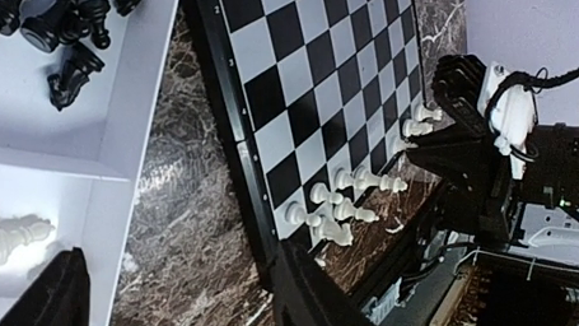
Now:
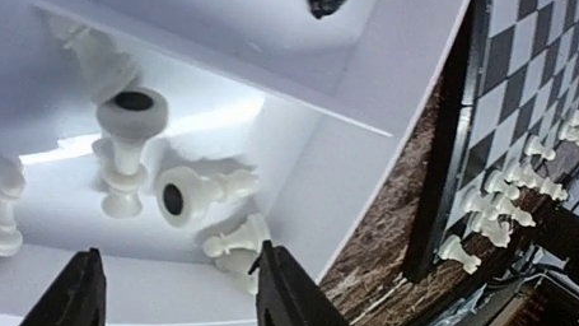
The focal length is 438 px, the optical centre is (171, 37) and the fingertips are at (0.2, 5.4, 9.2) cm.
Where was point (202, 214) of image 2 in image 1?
[5, 254]
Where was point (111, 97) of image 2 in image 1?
out of view
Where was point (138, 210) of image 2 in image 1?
out of view
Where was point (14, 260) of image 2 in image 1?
out of view
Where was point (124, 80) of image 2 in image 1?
out of view
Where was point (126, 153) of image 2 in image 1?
out of view
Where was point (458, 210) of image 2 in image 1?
[286, 225]
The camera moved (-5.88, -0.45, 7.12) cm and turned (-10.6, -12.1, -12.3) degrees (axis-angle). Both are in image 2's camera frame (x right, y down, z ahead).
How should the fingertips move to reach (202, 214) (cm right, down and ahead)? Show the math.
Match in image 1: (5, 254)
Lens distortion: too large to triangulate
Estimated depth ~ 12.3 cm
Right of the camera ~ 0.9 cm
Down from the camera ~ 5.3 cm
Offset = (right, down, depth) - fingertips = (0.9, 5.3, 12.3) - (0.2, 5.4, 9.2) = (0.7, -0.1, 3.1) cm
Would the fingertips close on that exact spot? no
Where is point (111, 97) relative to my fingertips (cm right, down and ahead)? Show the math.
Match in image 1: out of view, so can't triangulate
Estimated depth ~ 11.1 cm
Right of the camera = (x - centre x) * depth / focal length = (111 - 171) * 11.1 / 438 = -1.5 cm
Down from the camera = (y - centre y) * depth / focal length = (97 - 37) * 11.1 / 438 = 1.5 cm
Offset = (right, down, depth) - fingertips = (-1.5, 1.5, 11.1) - (0.2, 5.4, 9.2) = (-1.7, -3.9, 1.9) cm
Would the fingertips close on that exact spot? no
